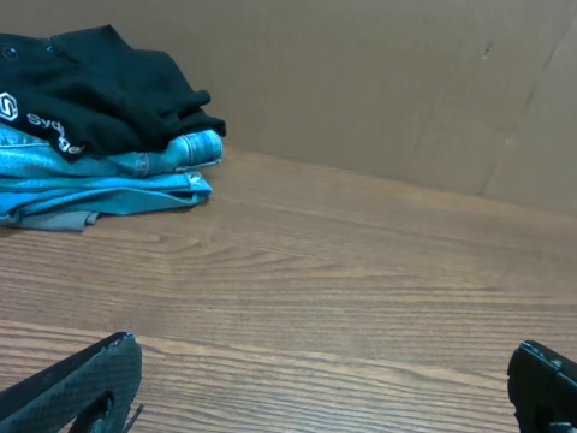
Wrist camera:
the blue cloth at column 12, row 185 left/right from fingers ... 25.9 centimetres to the left
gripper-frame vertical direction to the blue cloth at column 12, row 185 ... down
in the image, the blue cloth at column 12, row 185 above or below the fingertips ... above
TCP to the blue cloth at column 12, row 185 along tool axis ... 22.5 centimetres
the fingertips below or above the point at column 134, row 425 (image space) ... above
